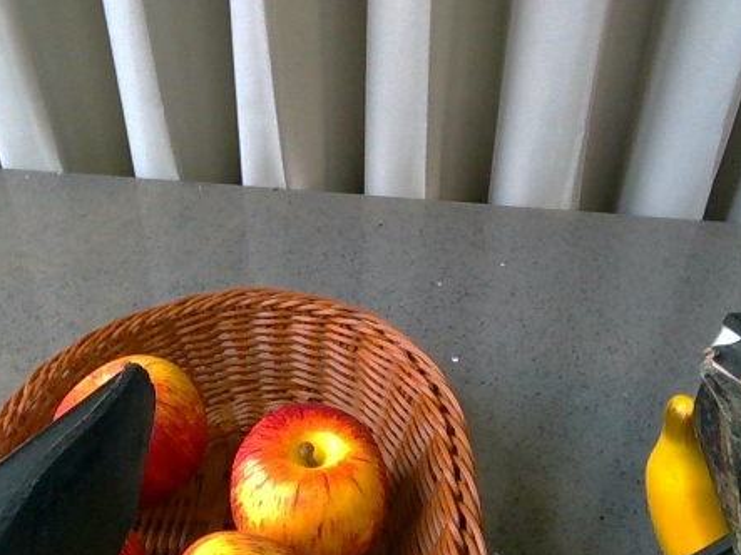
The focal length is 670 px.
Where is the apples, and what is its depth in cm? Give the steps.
Location: (308, 482)
Edge pixels: (243, 442), (381, 527)
Size in pixels = √((381 - 243)² + (527 - 442)²) = 162 px
Actual size ≈ 7.0 cm
Depth = focal length × actual size / size in pixels = 670 × 7.0 / 162 = 29.0 cm
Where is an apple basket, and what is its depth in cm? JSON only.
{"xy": [445, 507], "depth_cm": 28.5}
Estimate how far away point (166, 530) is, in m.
0.334
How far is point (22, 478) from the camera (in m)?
0.073
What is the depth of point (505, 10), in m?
0.608
